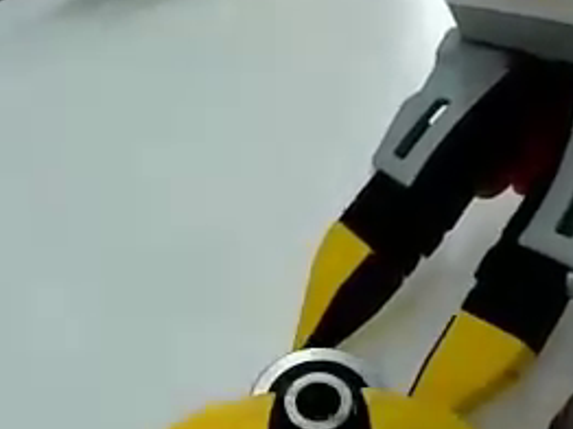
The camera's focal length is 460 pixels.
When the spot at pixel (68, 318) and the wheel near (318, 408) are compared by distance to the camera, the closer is the wheel near (318, 408).
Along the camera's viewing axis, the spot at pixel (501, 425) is 130 millimetres out.
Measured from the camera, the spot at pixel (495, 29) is 124 millimetres away.
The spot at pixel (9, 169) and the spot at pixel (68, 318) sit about 157 millimetres from each other.
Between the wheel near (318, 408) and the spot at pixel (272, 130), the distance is 184 millimetres.
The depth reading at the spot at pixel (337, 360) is 137 millimetres.
